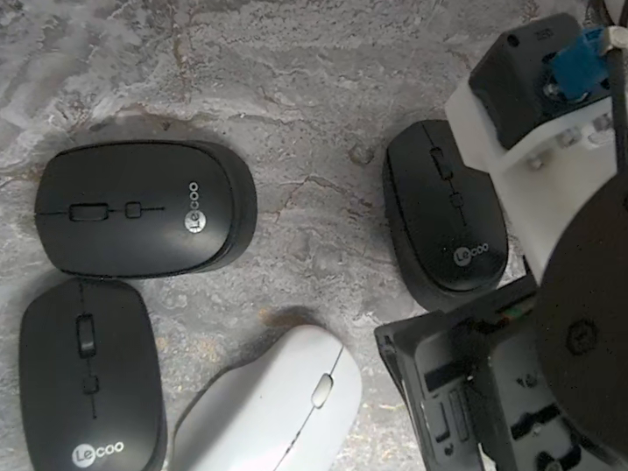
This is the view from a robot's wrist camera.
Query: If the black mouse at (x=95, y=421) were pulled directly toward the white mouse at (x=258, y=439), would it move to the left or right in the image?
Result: right
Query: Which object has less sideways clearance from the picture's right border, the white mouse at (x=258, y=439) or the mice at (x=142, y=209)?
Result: the white mouse
